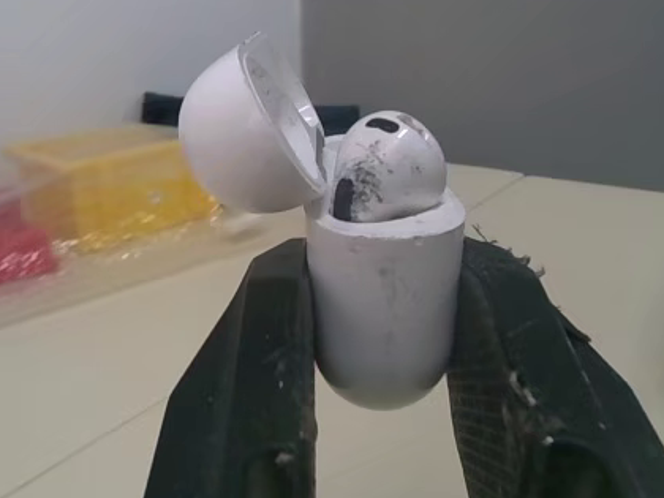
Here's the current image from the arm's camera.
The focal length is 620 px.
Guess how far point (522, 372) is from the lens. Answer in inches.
Approximately 2.5 inches
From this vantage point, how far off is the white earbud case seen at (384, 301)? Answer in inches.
Approximately 3.0 inches
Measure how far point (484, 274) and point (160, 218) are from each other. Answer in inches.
Approximately 19.0 inches
